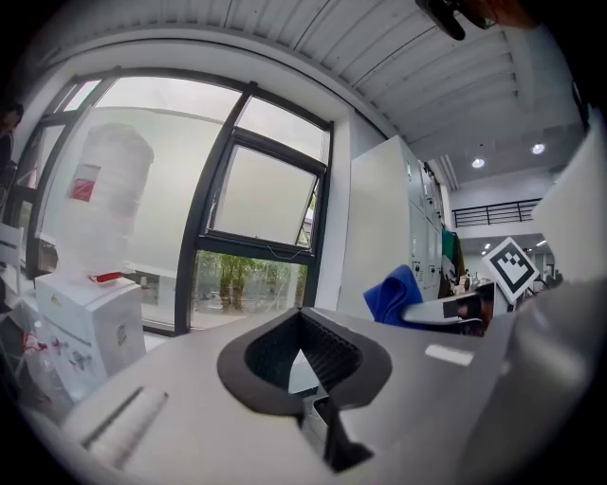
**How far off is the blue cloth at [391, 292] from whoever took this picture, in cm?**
17.1cm.

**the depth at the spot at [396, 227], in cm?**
65.2cm.

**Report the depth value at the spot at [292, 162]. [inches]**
45.6in.

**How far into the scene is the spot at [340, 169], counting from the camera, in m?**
1.154m.

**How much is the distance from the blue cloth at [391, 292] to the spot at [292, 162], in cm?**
126.2cm.

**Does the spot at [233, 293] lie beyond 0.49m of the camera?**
Yes.

